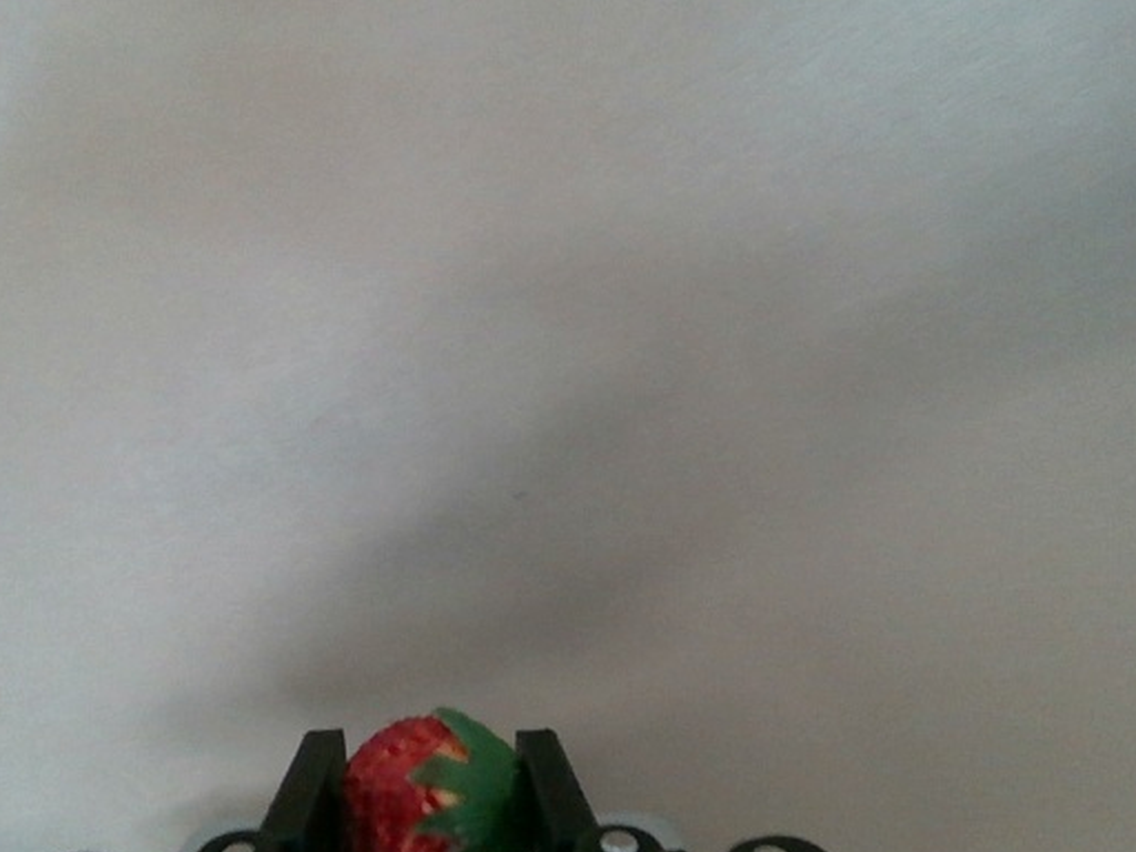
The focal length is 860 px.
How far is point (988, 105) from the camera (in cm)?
24.6
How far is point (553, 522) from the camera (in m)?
0.325
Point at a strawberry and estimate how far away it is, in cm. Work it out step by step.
Pixel: (433, 804)
Endpoints: (345, 818), (523, 812)
Span in the image = sqrt((523 - 345)**2 + (818 - 812)**2) = 178 px
Physical span ~ 2.9 cm
Distance = focal length * physical span / span in the image = 860 * 2.9 / 178 = 14.0 cm
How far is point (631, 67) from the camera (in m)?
0.270
